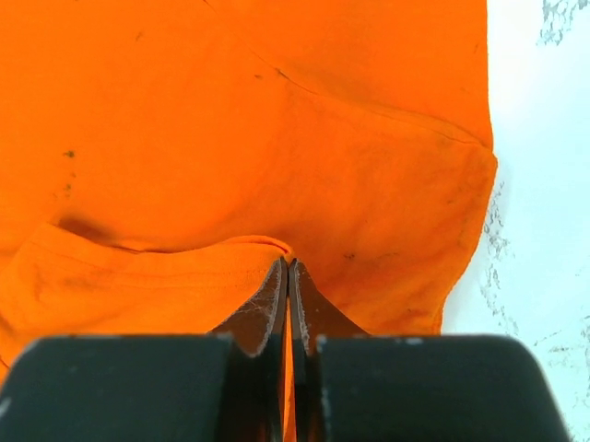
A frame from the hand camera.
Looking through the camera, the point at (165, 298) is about 180 mm away.
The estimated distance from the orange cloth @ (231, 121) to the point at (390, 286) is 121 mm.
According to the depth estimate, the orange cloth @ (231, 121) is 198 mm from the camera.
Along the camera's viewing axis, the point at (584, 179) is 187 mm out.
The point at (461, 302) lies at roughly 192 mm from the camera.
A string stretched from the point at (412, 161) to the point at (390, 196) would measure 20 mm.
